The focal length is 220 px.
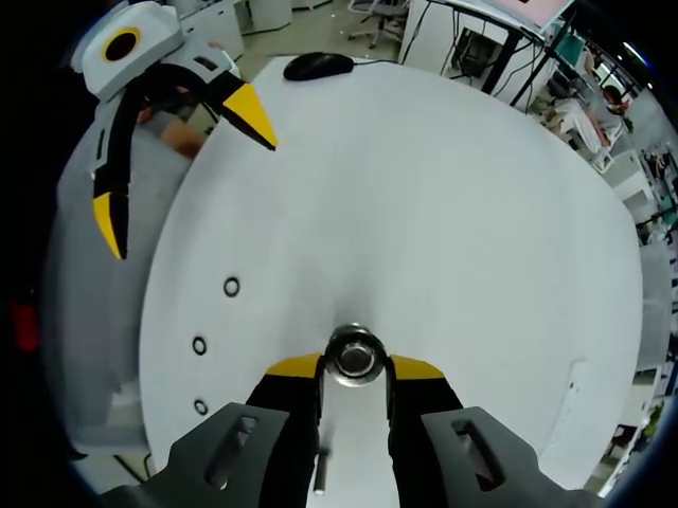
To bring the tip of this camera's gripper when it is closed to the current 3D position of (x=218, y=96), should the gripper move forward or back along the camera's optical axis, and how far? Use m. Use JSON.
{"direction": "back", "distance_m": 0.034}

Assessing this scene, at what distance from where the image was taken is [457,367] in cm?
17.3

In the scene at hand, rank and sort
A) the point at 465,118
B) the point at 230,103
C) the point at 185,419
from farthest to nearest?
1. the point at 465,118
2. the point at 185,419
3. the point at 230,103

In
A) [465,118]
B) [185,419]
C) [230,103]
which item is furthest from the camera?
[465,118]

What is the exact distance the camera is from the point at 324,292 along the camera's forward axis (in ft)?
0.619

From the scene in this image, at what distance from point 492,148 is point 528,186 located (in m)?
0.073

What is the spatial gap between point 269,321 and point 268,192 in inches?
4.96

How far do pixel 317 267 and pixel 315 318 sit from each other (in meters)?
0.044

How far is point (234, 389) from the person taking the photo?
16.6cm

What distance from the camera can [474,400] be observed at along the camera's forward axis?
16.4 centimetres

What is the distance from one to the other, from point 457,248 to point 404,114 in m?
0.184

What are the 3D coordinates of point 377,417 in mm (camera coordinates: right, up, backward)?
(28, -141, -163)

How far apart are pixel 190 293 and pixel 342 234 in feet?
0.544

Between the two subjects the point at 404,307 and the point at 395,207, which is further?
the point at 395,207

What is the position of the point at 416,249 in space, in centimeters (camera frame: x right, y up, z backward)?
(6.4, 0.9, -19.8)

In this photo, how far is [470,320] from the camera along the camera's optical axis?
0.183m

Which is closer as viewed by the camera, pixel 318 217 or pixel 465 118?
pixel 318 217

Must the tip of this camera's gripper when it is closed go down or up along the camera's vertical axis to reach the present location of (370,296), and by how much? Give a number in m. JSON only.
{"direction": "up", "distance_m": 0.030}

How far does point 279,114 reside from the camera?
0.787ft

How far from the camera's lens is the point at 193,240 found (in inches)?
7.85

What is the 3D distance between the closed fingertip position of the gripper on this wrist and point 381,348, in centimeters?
1.9

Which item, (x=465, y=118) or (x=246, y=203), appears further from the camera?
(x=465, y=118)

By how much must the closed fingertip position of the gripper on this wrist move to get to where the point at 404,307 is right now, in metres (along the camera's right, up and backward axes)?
(0.046, 0.020, -0.061)

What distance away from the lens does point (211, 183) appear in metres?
0.216

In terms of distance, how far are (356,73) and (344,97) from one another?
79mm

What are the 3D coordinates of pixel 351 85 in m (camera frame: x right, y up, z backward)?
(0.007, 0.253, -0.256)

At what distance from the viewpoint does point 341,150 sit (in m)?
0.224
